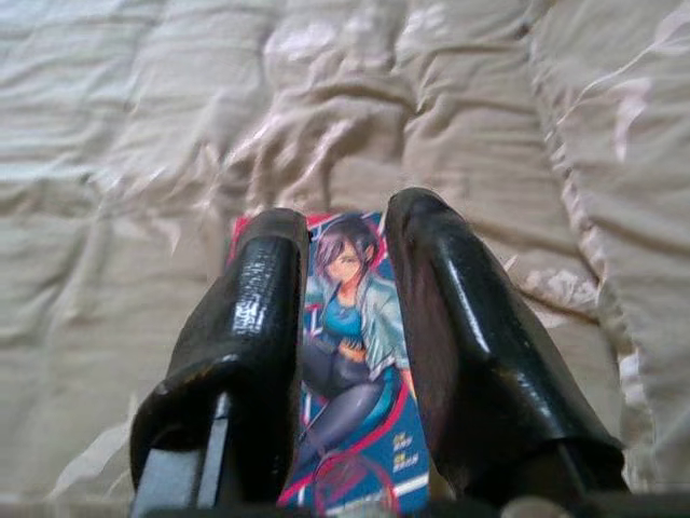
1. closer to camera: the spot at pixel (287, 76) or the spot at pixel (320, 422)?
the spot at pixel (320, 422)
2. How distant is the spot at pixel (287, 76) from the spot at pixel (93, 334)?
0.222 meters
3. How far is the spot at pixel (125, 256) located from the spot at pixel (331, 195)?
0.131 meters
4. how far between the spot at pixel (110, 366) and the spot at pixel (118, 366)
0.004 meters
